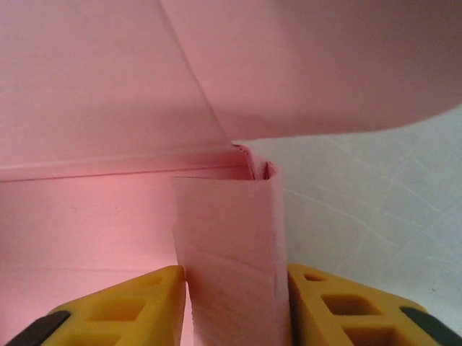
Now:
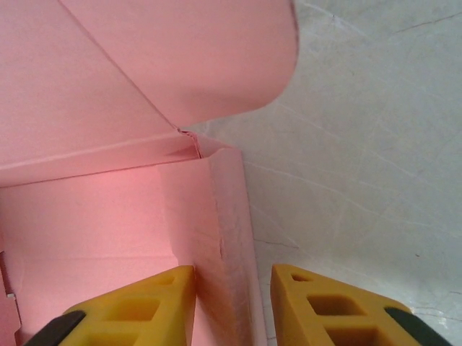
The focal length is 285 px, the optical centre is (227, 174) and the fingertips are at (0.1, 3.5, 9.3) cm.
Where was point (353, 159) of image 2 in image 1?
[379, 189]
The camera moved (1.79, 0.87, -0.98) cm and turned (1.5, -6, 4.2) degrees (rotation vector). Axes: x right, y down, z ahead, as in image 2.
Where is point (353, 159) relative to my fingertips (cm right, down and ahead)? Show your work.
Same point in image 1: (379, 189)
Lens distortion: small
Corrected for the turn = (379, 189) rotated by (-1.5, 6, -4.2) degrees = (421, 185)
Shift in x = 421 - 353 = 68 px
Pixels from centre = 421 - 227 = 194 px
Depth = (focal length * move right - pixels from centre * move ahead) / shift = (285 * 1.79 - 194 * (-0.98)) / 68 = (510.15 - (-190.12)) / 68 = 700.27 / 68 = 10.3 cm
Right of the camera = (x - centre x) * depth / focal length = (353 - 227) * 10.3 / 285 = 4.6 cm
Down from the camera = (y - centre y) * depth / focal length = (159 - 174) * 10.3 / 285 = -0.5 cm
Offset = (right, down, depth) - fingertips = (4.6, -0.5, 10.3) - (0.1, 3.5, 9.3) = (4.5, -4.0, 1.0) cm
Is that point where the fingertips would close? no
